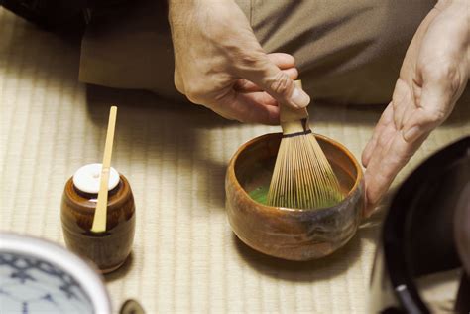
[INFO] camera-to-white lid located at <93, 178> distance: 108 centimeters
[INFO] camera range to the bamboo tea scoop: 107 centimeters
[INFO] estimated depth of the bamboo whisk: 113 centimeters
